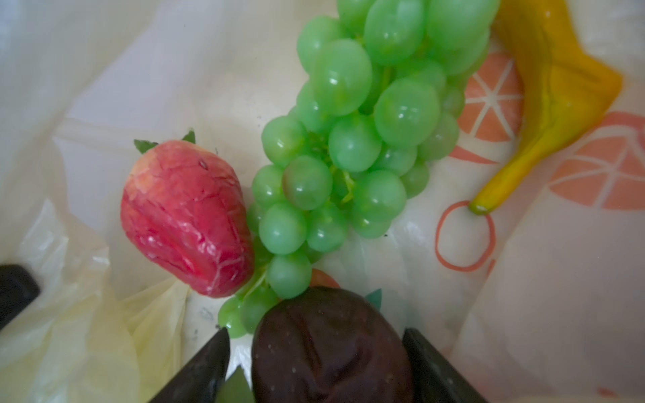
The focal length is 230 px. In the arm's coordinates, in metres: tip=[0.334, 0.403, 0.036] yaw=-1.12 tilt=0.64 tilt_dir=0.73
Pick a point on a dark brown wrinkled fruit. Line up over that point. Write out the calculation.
Dark brown wrinkled fruit: at (332, 352)
Spot straight below the gripper: (313, 343)
Error right in the image ≈ 0.011 m
Error up in the image ≈ 0.006 m (as if seen from straight overhead; perspective puts the point's pixel below the landing spot)
Image right, in the arm's axes = (cos(yaw), sin(yaw)) = (cos(-1.12), sin(-1.12)) = (0.436, -0.900)
Image up, in the arm's axes = (-sin(yaw), cos(yaw)) = (0.900, 0.436)
Move = error right × image right + error up × image up = 0.011 × (0.436, -0.900) + 0.006 × (0.900, 0.436) = (0.010, -0.007) m
Goal = tip + move = (0.334, 0.403) + (0.010, -0.007) = (0.344, 0.396) m
Distance to move = √(0.010² + (-0.007)²) = 0.012 m
Lined up already (within 0.02 m)? 0.012 < 0.02, so yes
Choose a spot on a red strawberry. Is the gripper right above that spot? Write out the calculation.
Red strawberry: at (185, 216)
Spot straight below the gripper: (313, 343)
Error right in the image ≈ -0.044 m
Error up in the image ≈ 0.048 m
Image right, in the arm's axes = (cos(yaw), sin(yaw)) = (cos(-1.12), sin(-1.12)) = (0.436, -0.900)
Image up, in the arm's axes = (-sin(yaw), cos(yaw)) = (0.900, 0.436)
Move = error right × image right + error up × image up = -0.044 × (0.436, -0.900) + 0.048 × (0.900, 0.436) = (0.024, 0.061) m
Goal = tip + move = (0.334, 0.403) + (0.024, 0.061) = (0.358, 0.464) m
Distance to move = √(0.024² + 0.061²) = 0.066 m
Lined up (within 0.02 m)? 0.066 ≥ 0.02, so no
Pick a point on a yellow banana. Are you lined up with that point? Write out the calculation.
Yellow banana: at (554, 87)
Spot straight below the gripper: (313, 343)
Error right in the image ≈ 0.103 m
Error up in the image ≈ 0.099 m
Image right, in the arm's axes = (cos(yaw), sin(yaw)) = (cos(-1.12), sin(-1.12)) = (0.436, -0.900)
Image up, in the arm's axes = (-sin(yaw), cos(yaw)) = (0.900, 0.436)
Move = error right × image right + error up × image up = 0.103 × (0.436, -0.900) + 0.099 × (0.900, 0.436) = (0.134, -0.050) m
Goal = tip + move = (0.334, 0.403) + (0.134, -0.050) = (0.468, 0.353) m
Distance to move = √(0.134² + (-0.050)²) = 0.143 m
Lined up (within 0.02 m)? 0.143 ≥ 0.02, so no
